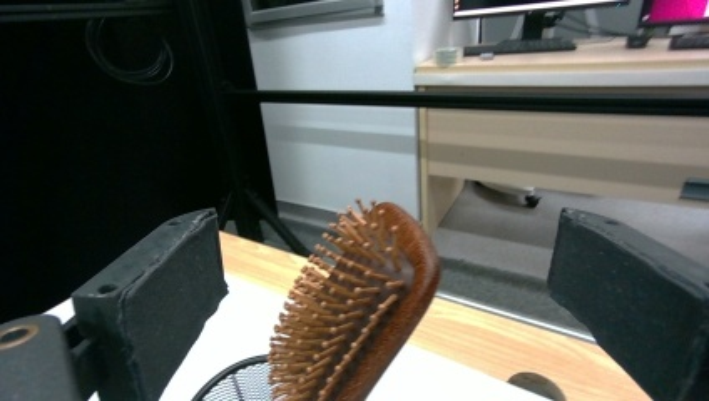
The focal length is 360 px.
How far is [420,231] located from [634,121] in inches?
45.48

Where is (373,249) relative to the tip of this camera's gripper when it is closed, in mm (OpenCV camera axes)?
(0, 16, 56)

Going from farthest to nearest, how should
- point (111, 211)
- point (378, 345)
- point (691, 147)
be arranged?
point (111, 211), point (691, 147), point (378, 345)

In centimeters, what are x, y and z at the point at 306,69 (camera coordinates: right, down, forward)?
(-18.7, -52.3, 145.0)

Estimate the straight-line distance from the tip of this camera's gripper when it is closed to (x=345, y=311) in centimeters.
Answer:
7.1

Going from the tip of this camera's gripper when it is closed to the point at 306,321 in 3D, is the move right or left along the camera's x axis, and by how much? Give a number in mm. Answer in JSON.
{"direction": "left", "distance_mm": 32}

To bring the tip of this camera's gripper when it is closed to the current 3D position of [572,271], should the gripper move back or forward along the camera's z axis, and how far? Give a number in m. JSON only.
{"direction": "back", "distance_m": 0.024}

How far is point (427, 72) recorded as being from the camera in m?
1.201

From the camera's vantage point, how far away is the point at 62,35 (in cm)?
108.5

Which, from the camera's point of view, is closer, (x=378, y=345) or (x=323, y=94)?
(x=378, y=345)

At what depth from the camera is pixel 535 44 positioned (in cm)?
130.7

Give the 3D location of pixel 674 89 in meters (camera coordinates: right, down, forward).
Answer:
(0.790, -0.273, 0.888)

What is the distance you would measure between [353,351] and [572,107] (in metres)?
0.856

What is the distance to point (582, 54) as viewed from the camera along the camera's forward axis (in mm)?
1113

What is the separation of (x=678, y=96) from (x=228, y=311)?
2.966ft

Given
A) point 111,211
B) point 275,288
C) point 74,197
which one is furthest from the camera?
point 111,211

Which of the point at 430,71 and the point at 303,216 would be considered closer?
the point at 430,71

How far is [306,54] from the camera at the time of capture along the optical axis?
4.657ft

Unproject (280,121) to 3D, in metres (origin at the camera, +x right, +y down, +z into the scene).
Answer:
(-0.335, -0.360, 1.655)

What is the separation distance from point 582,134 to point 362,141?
767mm

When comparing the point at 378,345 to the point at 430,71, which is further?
the point at 430,71

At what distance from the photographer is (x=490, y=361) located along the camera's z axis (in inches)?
14.03

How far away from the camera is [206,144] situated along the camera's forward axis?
60.73 inches

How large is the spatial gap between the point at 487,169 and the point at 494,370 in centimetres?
106.2

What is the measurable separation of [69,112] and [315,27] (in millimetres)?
866

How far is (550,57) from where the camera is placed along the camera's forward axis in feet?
3.663

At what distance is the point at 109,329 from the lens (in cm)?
5.9
